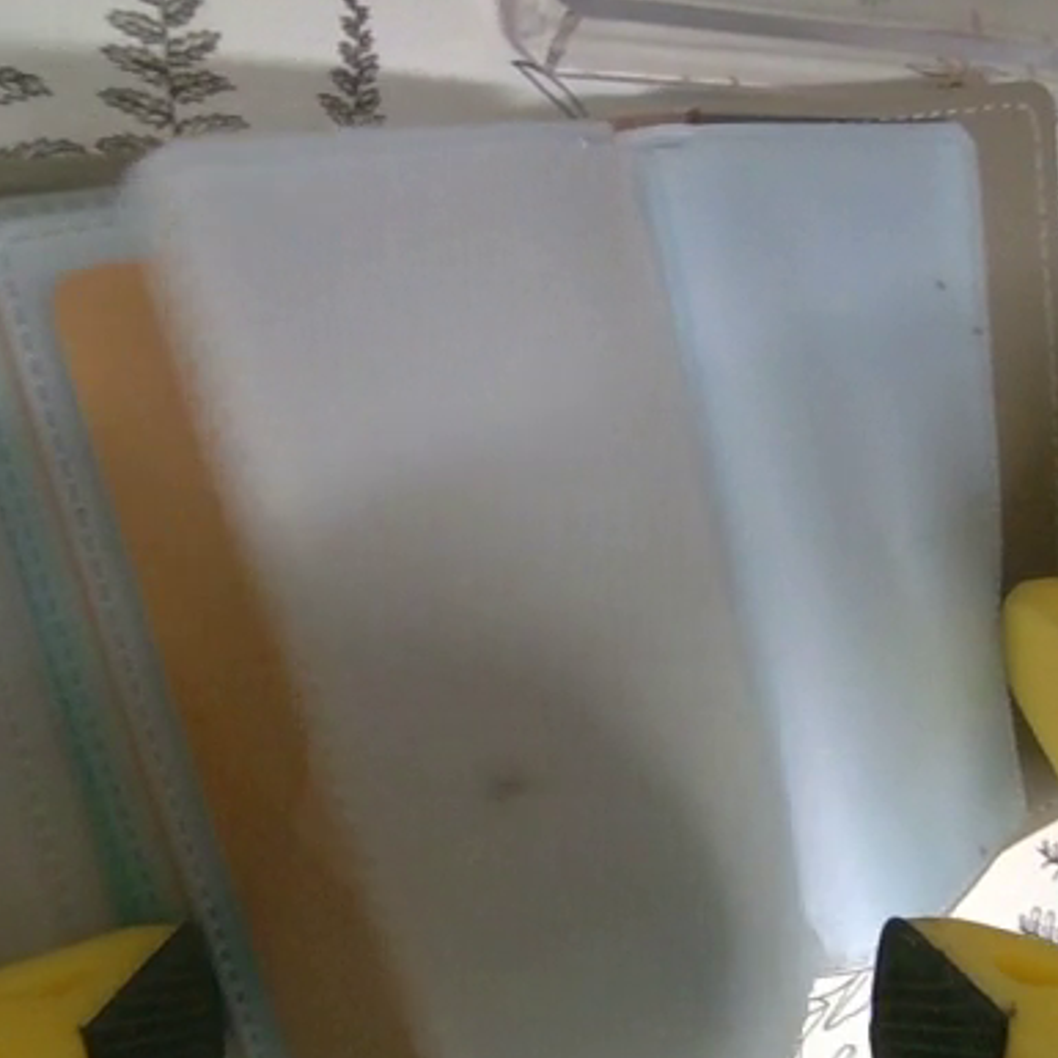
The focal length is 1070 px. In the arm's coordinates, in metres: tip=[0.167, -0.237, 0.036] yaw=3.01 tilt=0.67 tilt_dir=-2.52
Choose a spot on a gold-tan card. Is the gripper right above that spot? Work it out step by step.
Gold-tan card: at (281, 812)
Going straight down, the gripper lands at: (501, 941)
Error right in the image ≈ -0.020 m
Error up in the image ≈ 0.014 m
Image right, in the arm's axes = (cos(yaw), sin(yaw)) = (cos(3.01), sin(3.01)) = (-0.991, 0.131)
Image up, in the arm's axes = (-sin(yaw), cos(yaw)) = (-0.131, -0.991)
Move = error right × image right + error up × image up = -0.020 × (-0.991, 0.131) + 0.014 × (-0.131, -0.991) = (0.018, -0.016) m
Target = tip + move = (0.167, -0.237) + (0.018, -0.016) = (0.185, -0.253) m
Distance to move = √(0.018² + (-0.016)²) = 0.024 m
Lined up (within 0.02 m)? 0.024 ≥ 0.02, so no
